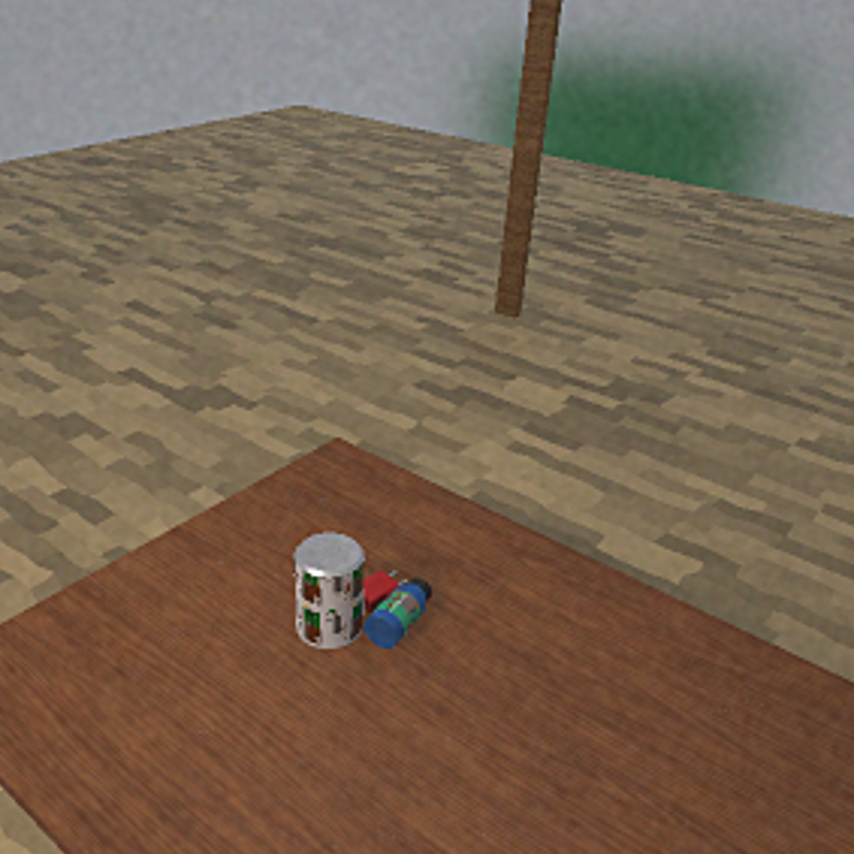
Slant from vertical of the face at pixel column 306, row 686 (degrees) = 90
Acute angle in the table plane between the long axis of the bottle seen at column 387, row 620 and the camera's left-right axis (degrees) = 61
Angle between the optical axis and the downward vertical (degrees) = 60
